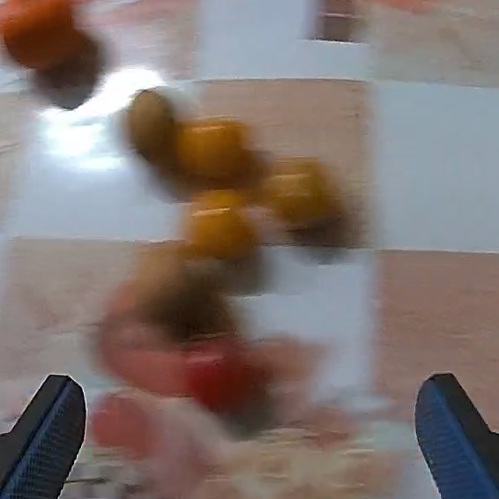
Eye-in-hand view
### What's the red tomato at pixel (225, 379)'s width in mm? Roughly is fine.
21 millimetres

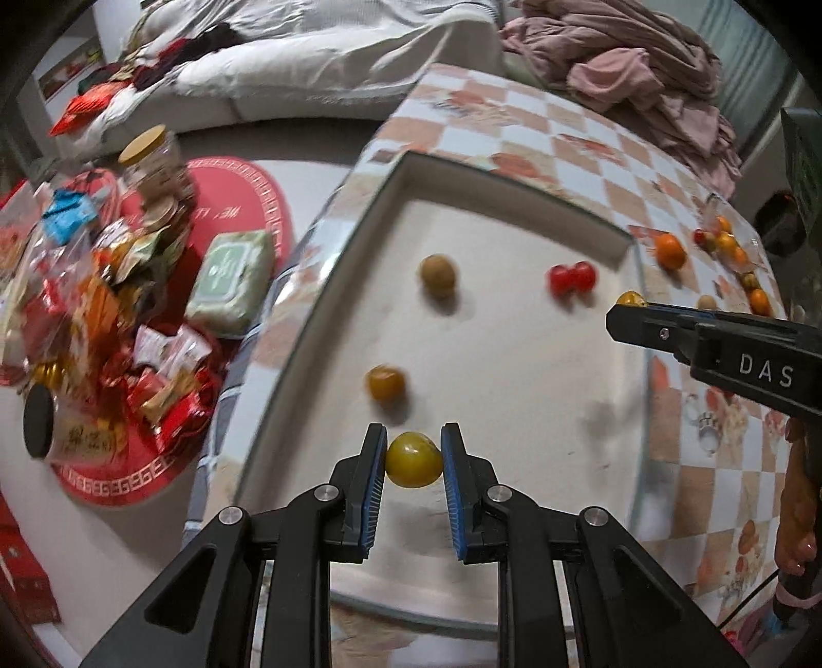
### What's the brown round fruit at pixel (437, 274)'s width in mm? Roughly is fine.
21 millimetres

